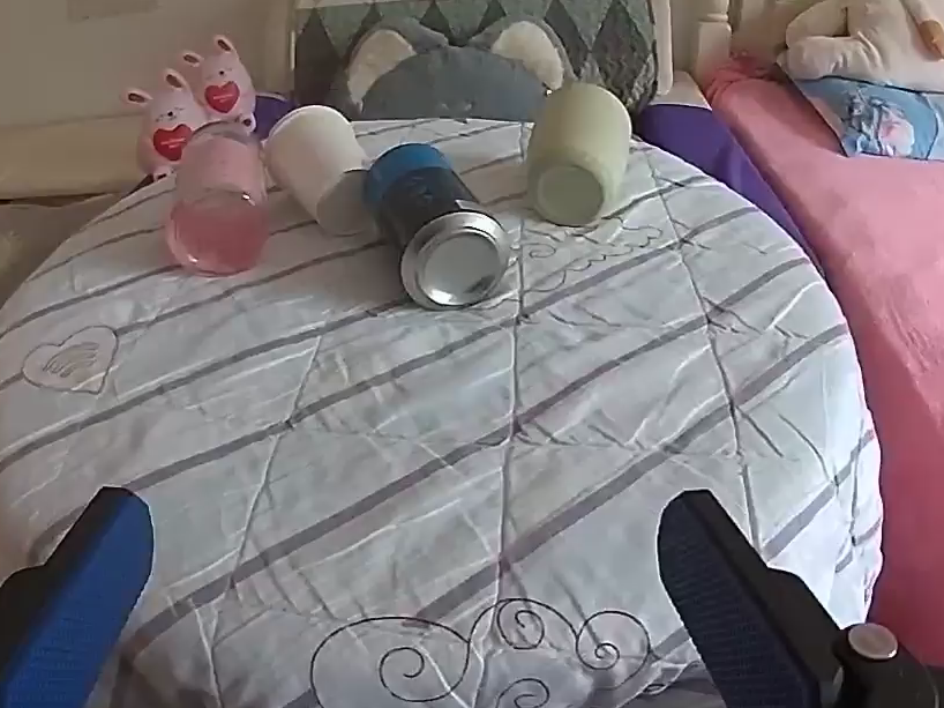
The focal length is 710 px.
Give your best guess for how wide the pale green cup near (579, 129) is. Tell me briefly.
About 69mm, judging by the image.
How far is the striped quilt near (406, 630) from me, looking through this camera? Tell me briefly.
Estimated at 243mm.
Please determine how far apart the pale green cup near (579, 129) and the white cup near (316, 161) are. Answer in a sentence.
It's about 185mm.
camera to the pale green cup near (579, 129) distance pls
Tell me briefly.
477mm.
